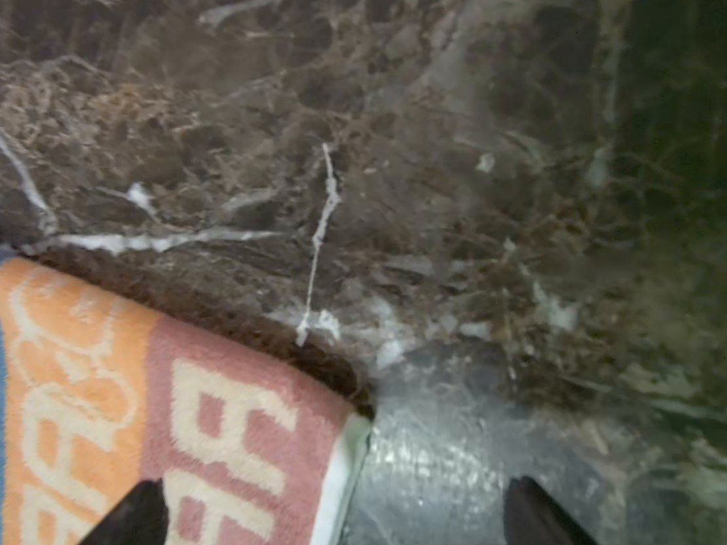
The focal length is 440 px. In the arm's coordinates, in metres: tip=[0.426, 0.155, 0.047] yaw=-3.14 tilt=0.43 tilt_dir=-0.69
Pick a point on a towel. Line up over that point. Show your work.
Towel: at (5, 392)
Spot straight below the gripper: (360, 430)
Offset right in the picture ≈ -0.137 m
Offset up in the picture ≈ -0.013 m, after correcting for the viewing angle (in raw pixels, the point is above the landing spot)
Picture right, in the arm's axes = (cos(yaw), sin(yaw)) = (cos(-3.14), sin(-3.14)) = (-1.000, -0.002)
Picture up, in the arm's axes = (-sin(yaw), cos(yaw)) = (0.002, -1.000)
Move = offset right * picture right + offset up * picture up = -0.137 * (-1.000, -0.002) + (-0.013) * (0.002, -1.000) = (0.137, 0.013) m
New position = tip + move = (0.426, 0.155) + (0.137, 0.013) = (0.563, 0.168) m
Distance to move = sqrt(0.137^2 + 0.013^2) = 0.138 m
Lined up to begin with (within 0.02 m)? 0.138 >= 0.02, so no
